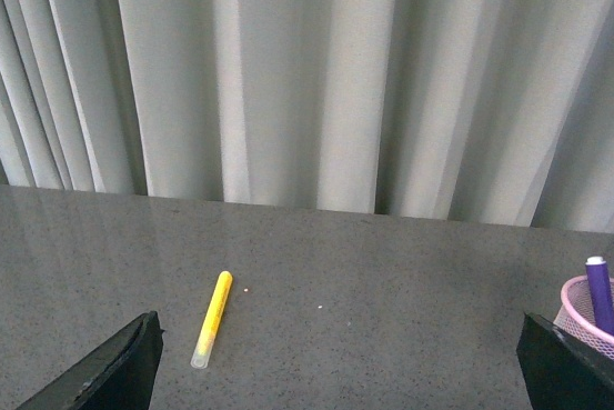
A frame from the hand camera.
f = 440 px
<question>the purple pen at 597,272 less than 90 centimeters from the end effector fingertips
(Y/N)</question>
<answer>Y</answer>
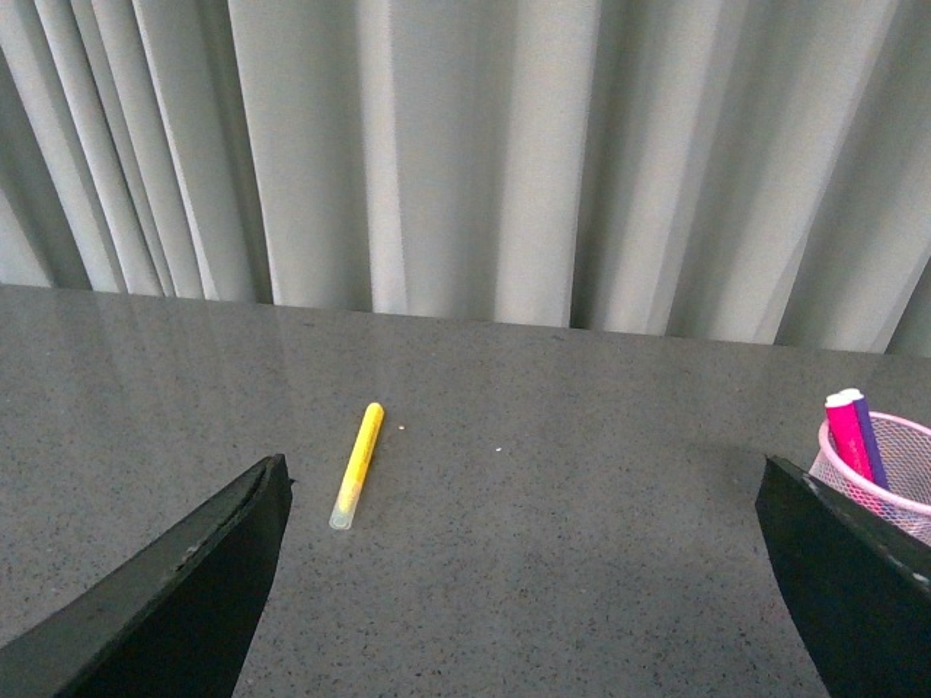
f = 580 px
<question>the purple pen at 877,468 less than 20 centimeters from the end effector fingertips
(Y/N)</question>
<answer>N</answer>
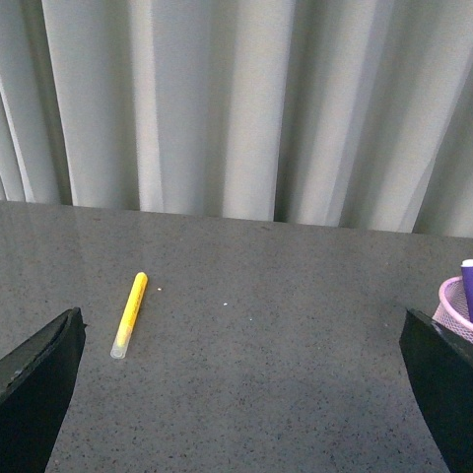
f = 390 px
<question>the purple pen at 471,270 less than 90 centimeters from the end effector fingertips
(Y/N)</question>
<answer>Y</answer>
